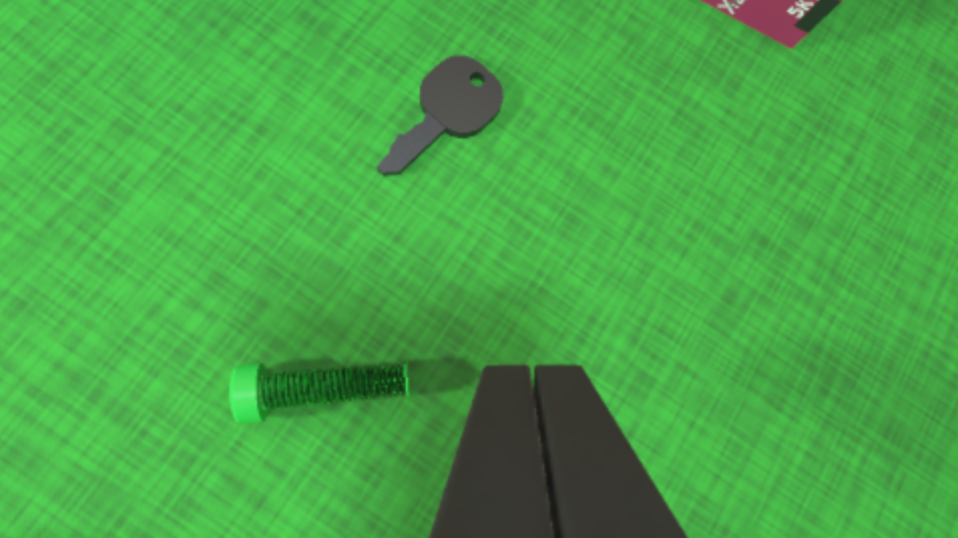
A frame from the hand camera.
pixel <685, 506> left-right offset from the fingertips: right by 1.5 inches
lateral and vertical gripper move to the bolt: left by 1.8 inches; down by 0.6 inches
camera depth of the key: 6.0 inches
the key side-to-side offset from the fingertips: left by 0.6 inches
left or right from the gripper to pixel <109, 109>: left
forward distance from fingertips along the gripper's axis to the bolt: 0.7 inches
